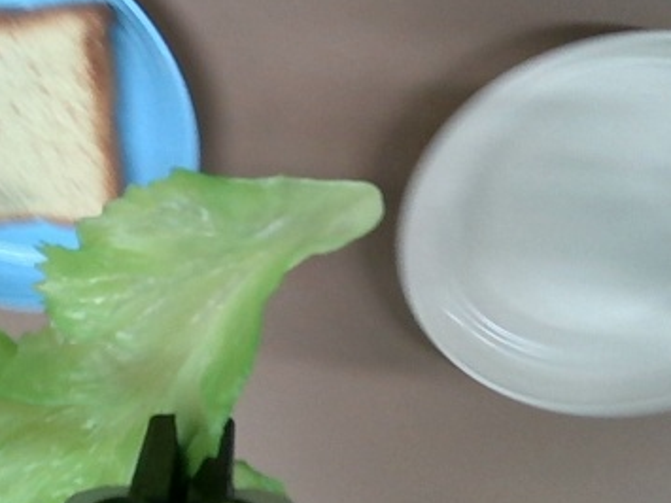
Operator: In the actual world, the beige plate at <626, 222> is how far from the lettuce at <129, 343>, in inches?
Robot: About 11.0in.
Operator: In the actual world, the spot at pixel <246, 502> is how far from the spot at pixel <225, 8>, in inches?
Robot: About 9.9in.
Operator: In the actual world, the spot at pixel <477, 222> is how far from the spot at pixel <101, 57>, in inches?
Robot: About 7.7in.
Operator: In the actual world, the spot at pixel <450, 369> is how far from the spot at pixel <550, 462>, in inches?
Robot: About 3.6in.
